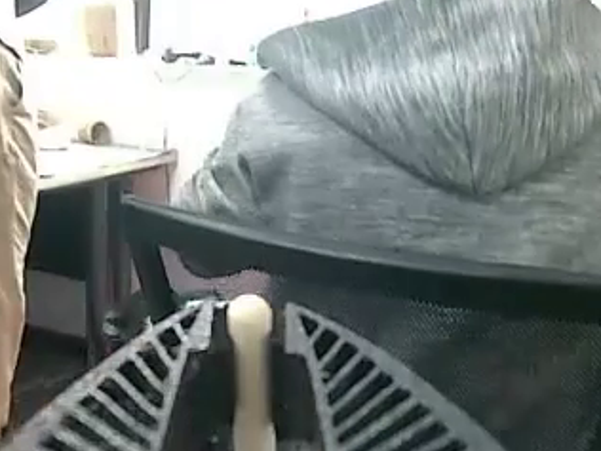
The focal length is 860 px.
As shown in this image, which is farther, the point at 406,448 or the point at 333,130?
the point at 333,130

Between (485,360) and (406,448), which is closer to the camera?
(406,448)

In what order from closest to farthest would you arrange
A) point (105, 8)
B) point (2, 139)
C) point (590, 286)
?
1. point (590, 286)
2. point (2, 139)
3. point (105, 8)

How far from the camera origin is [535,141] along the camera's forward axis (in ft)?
2.116

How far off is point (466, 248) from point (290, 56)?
0.723 feet

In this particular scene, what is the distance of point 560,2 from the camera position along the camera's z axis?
66.4 cm

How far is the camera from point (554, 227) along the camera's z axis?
654mm

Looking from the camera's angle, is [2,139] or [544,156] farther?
[2,139]

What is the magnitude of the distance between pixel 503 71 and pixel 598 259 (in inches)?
6.44

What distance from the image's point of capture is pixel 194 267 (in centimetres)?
68.2

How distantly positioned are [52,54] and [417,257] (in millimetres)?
2138

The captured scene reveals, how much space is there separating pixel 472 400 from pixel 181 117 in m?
1.838

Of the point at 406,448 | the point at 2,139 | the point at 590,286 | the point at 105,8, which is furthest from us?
the point at 105,8

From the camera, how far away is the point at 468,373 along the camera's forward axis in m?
0.659

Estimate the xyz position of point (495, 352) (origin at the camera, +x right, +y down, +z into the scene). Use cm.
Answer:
(14.6, 9.5, 65.2)

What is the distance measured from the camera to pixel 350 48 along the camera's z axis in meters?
0.705

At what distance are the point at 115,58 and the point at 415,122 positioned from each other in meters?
1.927

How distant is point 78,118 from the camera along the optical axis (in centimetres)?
251.7

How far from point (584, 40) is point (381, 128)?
17.5 cm

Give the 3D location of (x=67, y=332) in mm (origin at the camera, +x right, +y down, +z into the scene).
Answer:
(-650, 296, 2441)

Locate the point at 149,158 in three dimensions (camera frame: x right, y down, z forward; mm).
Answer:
(-393, -173, 2235)

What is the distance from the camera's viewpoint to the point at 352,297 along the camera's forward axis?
2.137 ft

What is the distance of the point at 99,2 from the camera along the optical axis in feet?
7.907
